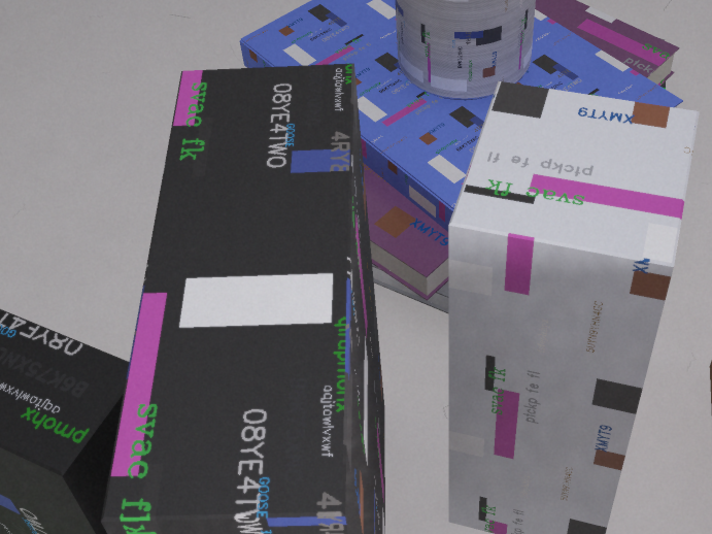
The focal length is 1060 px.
* **z offset the spot at (375, 271) from the box near (557, 305) (mm):** 216
* **the box near (557, 305)–the spot at (4, 359) distance (mm):** 172
* **Euclidean distance the spot at (113, 276) to the spot at (353, 348) (mm):** 320
* **the spot at (353, 348) distance to camera (mm):** 307
